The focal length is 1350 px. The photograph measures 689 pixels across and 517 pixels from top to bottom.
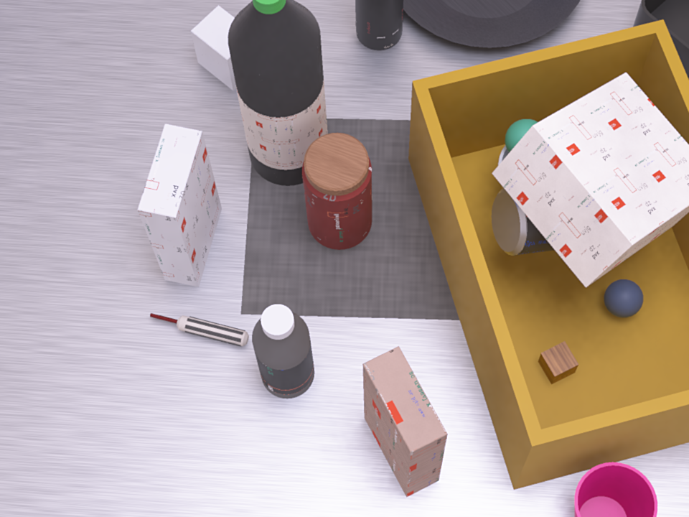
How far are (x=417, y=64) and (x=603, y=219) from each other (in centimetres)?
41.2

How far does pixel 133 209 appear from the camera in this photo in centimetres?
146.2

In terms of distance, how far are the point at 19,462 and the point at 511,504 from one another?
494 millimetres

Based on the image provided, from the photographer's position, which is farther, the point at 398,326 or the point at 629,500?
the point at 398,326

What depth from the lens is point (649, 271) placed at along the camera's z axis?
4.652 feet

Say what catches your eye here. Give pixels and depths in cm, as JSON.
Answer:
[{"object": "ball", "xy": [624, 298], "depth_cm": 136.7}, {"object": "screwdriver", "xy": [208, 329], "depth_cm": 139.0}]

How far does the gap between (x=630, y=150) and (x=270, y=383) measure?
0.417 m

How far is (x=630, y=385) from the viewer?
4.497 ft

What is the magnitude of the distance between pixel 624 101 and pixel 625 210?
12.5 centimetres

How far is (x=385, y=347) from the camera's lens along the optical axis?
4.578 ft

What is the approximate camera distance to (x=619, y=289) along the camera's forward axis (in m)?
1.370

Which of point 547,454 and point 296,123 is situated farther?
point 296,123

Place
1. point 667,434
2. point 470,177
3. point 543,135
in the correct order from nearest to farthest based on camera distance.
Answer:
point 543,135
point 667,434
point 470,177

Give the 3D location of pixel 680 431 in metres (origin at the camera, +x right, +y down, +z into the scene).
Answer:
(0.322, 0.165, 1.288)

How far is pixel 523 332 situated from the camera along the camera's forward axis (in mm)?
1395

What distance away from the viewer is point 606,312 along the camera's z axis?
140.1 cm

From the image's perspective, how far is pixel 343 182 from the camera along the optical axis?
1305 mm

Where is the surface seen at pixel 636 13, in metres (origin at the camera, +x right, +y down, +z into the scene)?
(0.335, -0.281, 1.543)
